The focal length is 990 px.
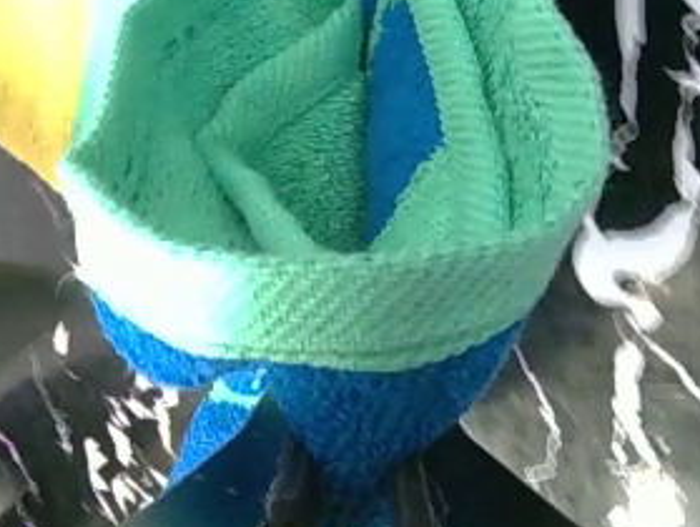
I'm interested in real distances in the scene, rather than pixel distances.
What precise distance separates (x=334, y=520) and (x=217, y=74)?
0.211 feet

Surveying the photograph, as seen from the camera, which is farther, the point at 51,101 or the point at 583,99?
the point at 51,101

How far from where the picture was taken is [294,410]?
10.6cm

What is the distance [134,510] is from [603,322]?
0.363 ft

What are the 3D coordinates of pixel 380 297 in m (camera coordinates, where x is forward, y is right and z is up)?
(0.094, 0.003, -0.003)

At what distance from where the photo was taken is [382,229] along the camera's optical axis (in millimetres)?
140

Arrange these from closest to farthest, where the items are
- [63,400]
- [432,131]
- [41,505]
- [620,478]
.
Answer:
[432,131], [620,478], [63,400], [41,505]

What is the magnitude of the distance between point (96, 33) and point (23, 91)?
0.119 ft

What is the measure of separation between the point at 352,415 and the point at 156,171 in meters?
0.046

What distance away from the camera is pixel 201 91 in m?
0.139

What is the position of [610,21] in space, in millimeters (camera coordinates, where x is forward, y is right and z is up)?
(151, 40, 37)

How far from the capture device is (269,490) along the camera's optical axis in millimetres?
95

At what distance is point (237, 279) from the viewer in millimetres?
97

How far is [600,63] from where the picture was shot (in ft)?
0.509

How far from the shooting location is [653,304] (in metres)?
0.170

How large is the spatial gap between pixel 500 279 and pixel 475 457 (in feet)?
0.062

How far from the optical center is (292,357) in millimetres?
99

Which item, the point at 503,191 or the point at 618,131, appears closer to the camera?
the point at 503,191

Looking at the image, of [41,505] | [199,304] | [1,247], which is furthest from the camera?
[41,505]

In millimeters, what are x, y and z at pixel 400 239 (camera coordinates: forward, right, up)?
(134, 7, 3)

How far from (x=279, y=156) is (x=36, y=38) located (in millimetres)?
105

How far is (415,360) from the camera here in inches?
3.94

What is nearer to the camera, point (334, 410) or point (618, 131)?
point (334, 410)
